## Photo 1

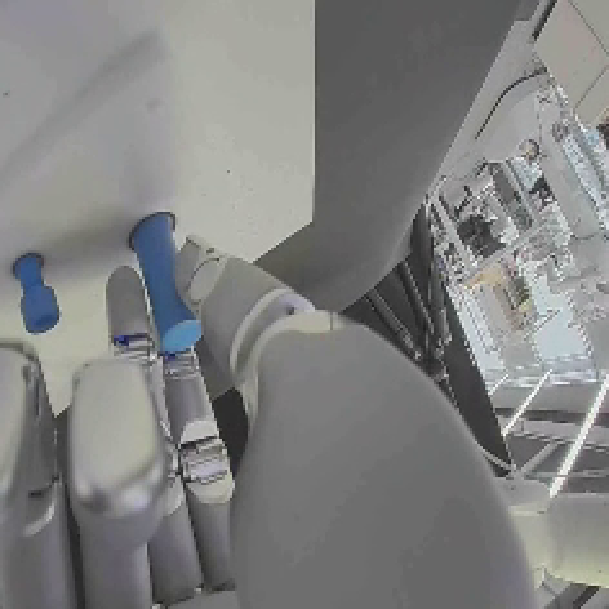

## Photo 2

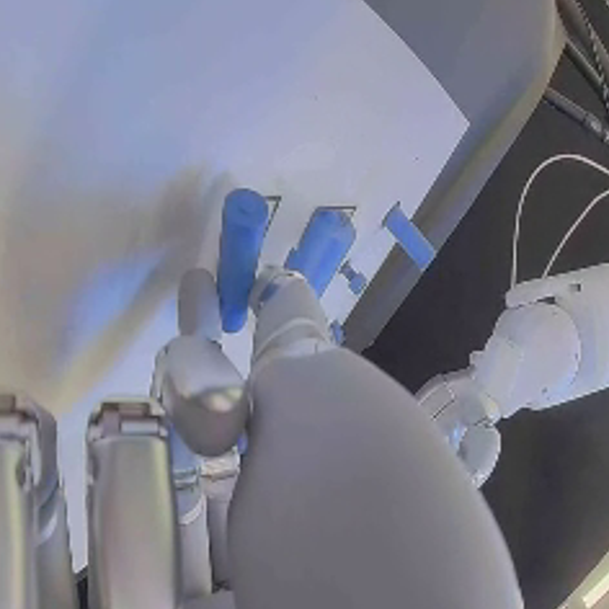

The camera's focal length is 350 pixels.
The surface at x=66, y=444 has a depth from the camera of 0.132 meters.
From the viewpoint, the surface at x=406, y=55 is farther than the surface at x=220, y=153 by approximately 0.043 meters.
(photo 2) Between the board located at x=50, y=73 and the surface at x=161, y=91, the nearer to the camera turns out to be the board located at x=50, y=73.
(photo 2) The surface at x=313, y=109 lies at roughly 0.132 meters from the camera.
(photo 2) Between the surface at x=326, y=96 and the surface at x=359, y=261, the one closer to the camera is the surface at x=326, y=96.
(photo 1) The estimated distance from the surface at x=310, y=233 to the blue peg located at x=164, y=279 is 0.152 meters.
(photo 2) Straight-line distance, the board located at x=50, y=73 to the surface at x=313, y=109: 0.095 meters.
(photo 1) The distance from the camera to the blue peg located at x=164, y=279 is 0.116 meters.
